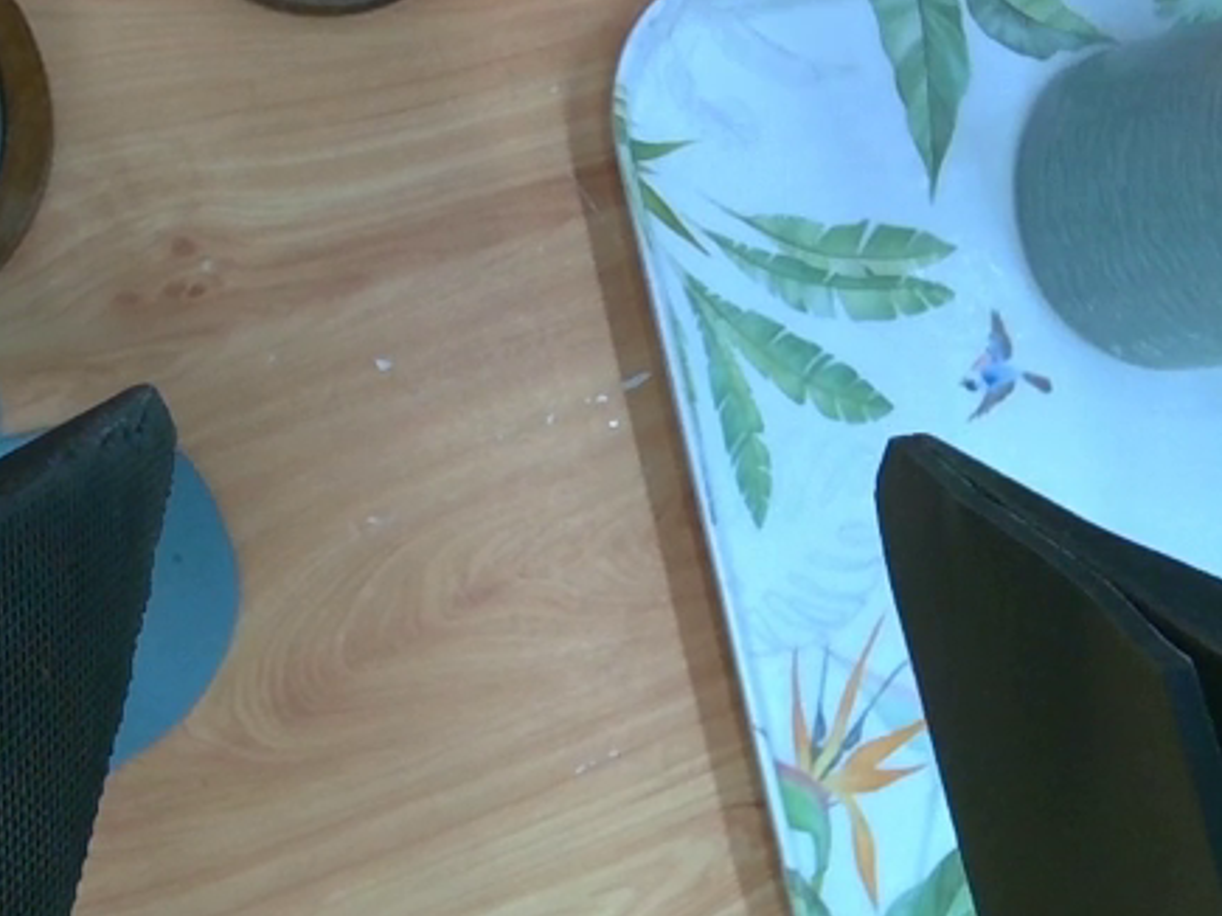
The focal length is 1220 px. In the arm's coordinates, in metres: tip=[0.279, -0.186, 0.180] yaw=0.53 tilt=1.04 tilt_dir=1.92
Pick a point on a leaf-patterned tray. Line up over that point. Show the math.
Leaf-patterned tray: pixel (835, 71)
Where the gripper would land: (336, 444)
Offset right in the image ≈ 0.141 m
Offset up in the image ≈ 0.111 m
Image right, in the arm's axes = (cos(yaw), sin(yaw)) = (cos(0.53), sin(0.53)) = (0.863, 0.506)
Image up, in the arm's axes = (-sin(yaw), cos(yaw)) = (-0.506, 0.863)
Move = offset right × image right + offset up × image up = 0.141 × (0.863, 0.506) + 0.111 × (-0.506, 0.863) = (0.066, 0.167) m
New position = tip + move = (0.279, -0.186) + (0.066, 0.167) = (0.345, -0.019) m
Distance to move = √(0.066² + 0.167²) = 0.180 m
Lined up before the move (within 0.02 m)? 0.180 ≥ 0.02, so no
